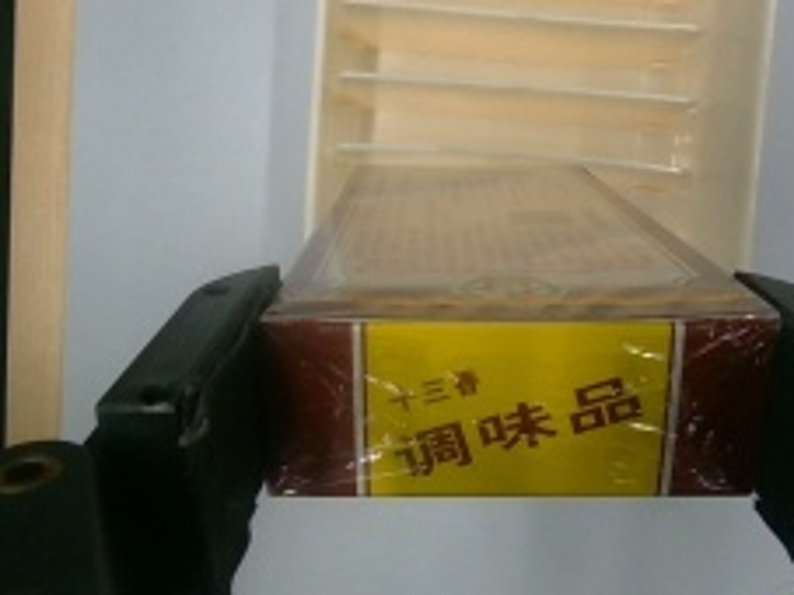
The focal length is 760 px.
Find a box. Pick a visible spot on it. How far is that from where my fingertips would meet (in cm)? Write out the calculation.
Where the fingertips would meet: at (485, 334), depth ≈ 11.2 cm
Box: at (522, 351), depth ≈ 7.3 cm
Forward = object depth - fingertip depth = 7.3 - 11.2 = -3.9 cm
Right of the fingertips ≈ 0.0 cm
Down from the fingertips ≈ -0.1 cm
Distance = sqrt(forward^2 + right^2 + down^2) = sqrt((-3.9)^2 + 0.0^2 + (-0.1)^2) = 3.9 cm
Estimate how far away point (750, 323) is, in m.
0.074
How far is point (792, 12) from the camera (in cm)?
31.5
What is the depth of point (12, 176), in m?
0.349
